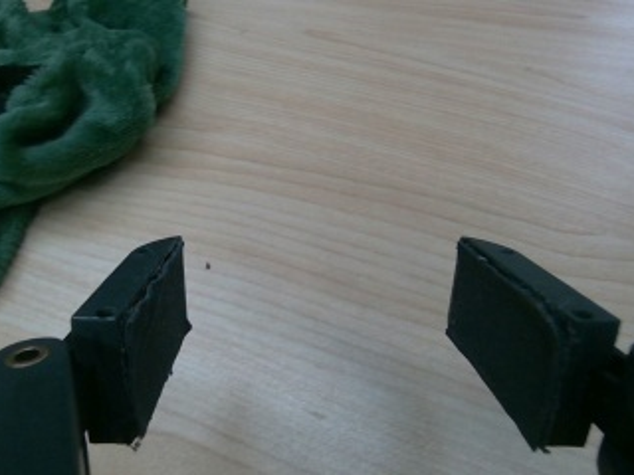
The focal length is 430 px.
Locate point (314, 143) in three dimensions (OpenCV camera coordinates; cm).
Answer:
(-0.2, -4.1, 19.0)

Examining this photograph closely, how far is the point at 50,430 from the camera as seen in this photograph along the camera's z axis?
0.048 meters

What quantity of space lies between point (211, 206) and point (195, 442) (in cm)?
8.7

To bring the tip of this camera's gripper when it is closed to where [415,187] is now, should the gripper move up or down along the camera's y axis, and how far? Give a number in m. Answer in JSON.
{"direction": "up", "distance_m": 0.027}

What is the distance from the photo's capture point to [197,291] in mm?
147

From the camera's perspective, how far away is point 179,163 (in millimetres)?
183

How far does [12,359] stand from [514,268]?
0.087 m

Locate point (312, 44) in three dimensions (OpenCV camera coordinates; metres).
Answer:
(-0.003, -0.105, 0.234)

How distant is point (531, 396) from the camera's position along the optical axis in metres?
0.076

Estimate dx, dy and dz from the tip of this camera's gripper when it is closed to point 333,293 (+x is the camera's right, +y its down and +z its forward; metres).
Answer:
(0.006, 0.013, 0.034)

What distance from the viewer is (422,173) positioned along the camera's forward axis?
179mm

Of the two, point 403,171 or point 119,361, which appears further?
point 403,171

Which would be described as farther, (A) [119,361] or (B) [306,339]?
(B) [306,339]

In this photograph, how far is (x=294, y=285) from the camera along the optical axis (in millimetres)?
149

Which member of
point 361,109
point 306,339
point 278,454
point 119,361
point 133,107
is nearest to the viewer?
point 119,361

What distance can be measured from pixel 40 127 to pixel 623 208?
0.217 m

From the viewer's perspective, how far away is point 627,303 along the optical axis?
146 mm

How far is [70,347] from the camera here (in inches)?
2.52

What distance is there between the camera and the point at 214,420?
0.123 meters

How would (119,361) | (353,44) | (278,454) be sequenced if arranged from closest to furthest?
(119,361)
(278,454)
(353,44)

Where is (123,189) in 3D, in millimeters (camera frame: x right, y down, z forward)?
(-81, -21, 175)

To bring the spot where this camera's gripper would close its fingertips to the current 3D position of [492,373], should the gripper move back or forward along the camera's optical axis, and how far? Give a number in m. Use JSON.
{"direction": "back", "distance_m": 0.025}

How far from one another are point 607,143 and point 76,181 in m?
0.225

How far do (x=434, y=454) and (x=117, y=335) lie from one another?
9.4cm

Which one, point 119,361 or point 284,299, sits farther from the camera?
point 284,299

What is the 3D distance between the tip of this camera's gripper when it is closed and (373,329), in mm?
40

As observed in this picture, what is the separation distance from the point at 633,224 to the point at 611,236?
0.035ft
